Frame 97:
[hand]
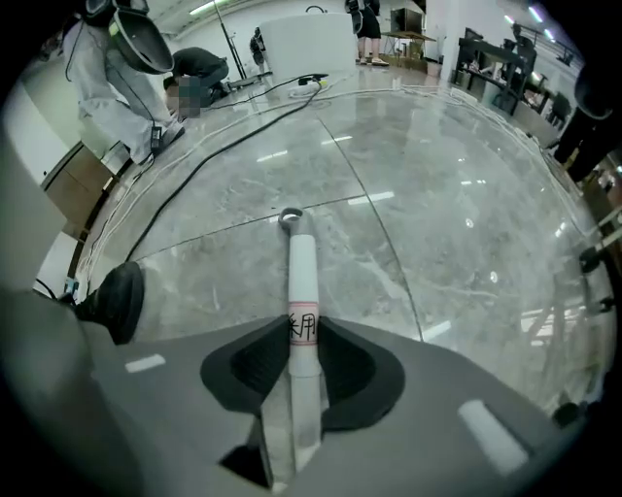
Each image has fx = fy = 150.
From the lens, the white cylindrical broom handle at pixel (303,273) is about 0.117 m away.
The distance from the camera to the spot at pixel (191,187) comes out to 0.232 m.
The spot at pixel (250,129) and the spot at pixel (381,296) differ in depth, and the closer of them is the spot at pixel (381,296).
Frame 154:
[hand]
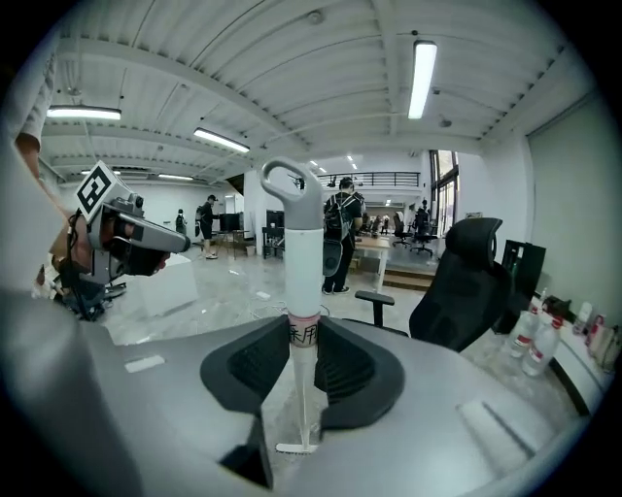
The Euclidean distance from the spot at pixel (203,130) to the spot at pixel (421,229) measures 5.247 m.
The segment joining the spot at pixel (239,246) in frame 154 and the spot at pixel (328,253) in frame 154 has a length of 3.827 m.
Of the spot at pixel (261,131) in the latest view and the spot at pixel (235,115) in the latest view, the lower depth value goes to the spot at pixel (235,115) in the latest view.
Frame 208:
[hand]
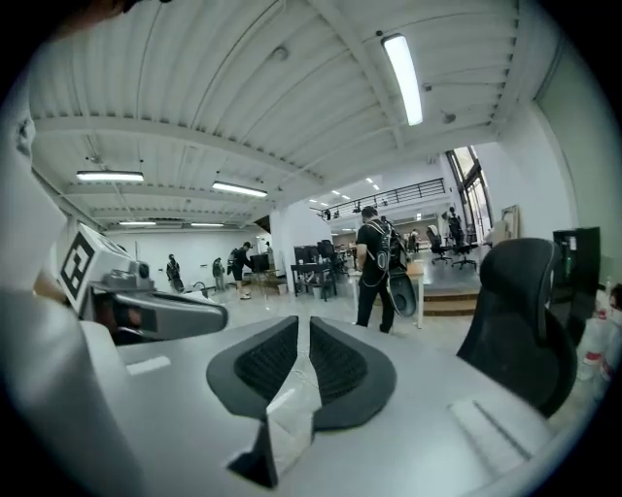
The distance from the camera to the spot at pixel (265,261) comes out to 3.951 m.
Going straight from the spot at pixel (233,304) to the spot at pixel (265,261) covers 1.427 m.
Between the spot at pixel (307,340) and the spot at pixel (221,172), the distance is 3.180 m.
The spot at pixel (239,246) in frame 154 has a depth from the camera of 4.638 m.
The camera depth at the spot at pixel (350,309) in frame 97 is 0.110 m.
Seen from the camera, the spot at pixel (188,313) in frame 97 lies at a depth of 0.127 m.
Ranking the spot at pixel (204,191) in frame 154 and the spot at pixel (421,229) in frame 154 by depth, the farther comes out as the spot at pixel (204,191) in frame 154.
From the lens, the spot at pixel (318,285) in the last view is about 3.296 m away.
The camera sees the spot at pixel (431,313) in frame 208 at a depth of 1.664 m.
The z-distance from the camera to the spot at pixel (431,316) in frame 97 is 0.092 m.
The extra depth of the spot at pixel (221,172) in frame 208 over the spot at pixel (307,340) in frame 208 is 0.635 m.
